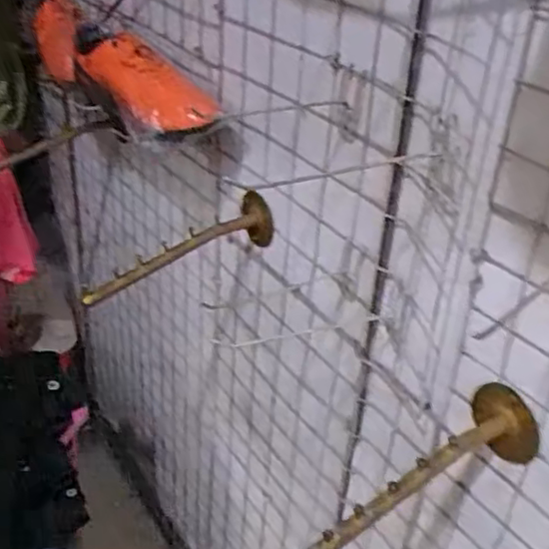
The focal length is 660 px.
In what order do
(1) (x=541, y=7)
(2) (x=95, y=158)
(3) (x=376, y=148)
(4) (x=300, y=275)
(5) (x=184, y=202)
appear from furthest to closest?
(2) (x=95, y=158)
(5) (x=184, y=202)
(4) (x=300, y=275)
(3) (x=376, y=148)
(1) (x=541, y=7)

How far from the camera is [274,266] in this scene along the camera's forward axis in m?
0.881

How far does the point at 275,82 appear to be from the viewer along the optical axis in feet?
2.475

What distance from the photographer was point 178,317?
1216 millimetres

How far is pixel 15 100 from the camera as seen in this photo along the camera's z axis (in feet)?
4.219

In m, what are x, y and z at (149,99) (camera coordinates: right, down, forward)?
(-0.152, -0.212, 0.800)

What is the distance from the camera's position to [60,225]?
1678mm

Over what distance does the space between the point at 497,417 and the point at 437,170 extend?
0.232m

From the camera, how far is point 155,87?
2.589 ft

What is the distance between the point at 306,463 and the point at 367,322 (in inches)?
12.51

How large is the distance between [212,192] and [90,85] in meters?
0.225

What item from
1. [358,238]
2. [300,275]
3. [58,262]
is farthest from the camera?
[58,262]

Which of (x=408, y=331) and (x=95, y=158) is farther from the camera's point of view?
(x=95, y=158)

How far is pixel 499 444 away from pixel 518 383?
0.067 m

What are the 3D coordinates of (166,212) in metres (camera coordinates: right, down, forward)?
(-0.184, -0.106, 1.125)

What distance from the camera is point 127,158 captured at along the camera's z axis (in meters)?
1.161

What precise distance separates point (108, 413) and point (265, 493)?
0.766 metres

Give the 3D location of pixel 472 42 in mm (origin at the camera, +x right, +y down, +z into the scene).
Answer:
(153, -179, 505)

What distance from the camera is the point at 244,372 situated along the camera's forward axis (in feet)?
3.418

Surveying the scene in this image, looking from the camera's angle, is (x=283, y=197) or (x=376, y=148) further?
(x=283, y=197)

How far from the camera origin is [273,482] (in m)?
1.075

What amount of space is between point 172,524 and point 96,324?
0.504 metres

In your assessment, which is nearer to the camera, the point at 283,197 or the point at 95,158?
the point at 283,197
